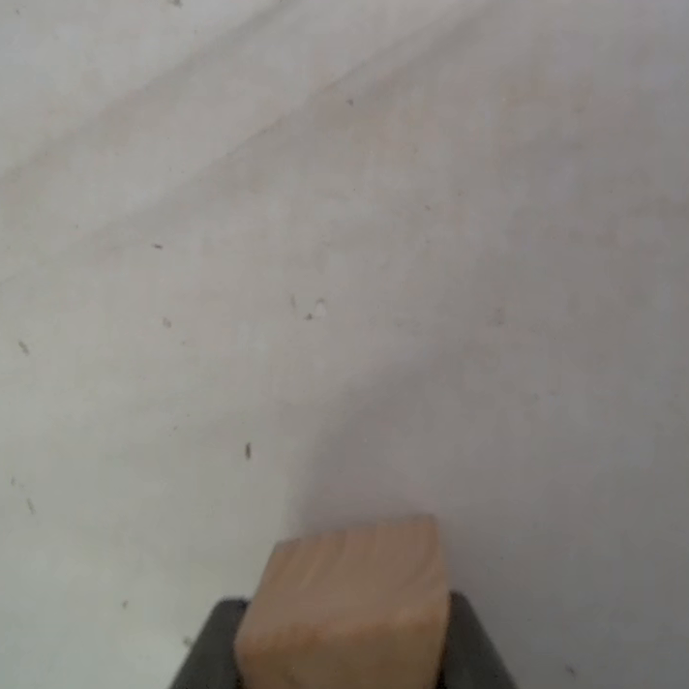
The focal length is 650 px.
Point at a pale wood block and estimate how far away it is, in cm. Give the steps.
Position in the image: (342, 630)
Opposite edges: (244, 685), (434, 685)
Apparent span = 434 - 244 = 190 px
Physical span ~ 2.3 cm
Distance = focal length * physical span / apparent span = 650 * 2.3 / 190 = 7.9 cm
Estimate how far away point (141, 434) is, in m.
0.12
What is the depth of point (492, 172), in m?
0.10
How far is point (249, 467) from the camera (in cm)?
11.3
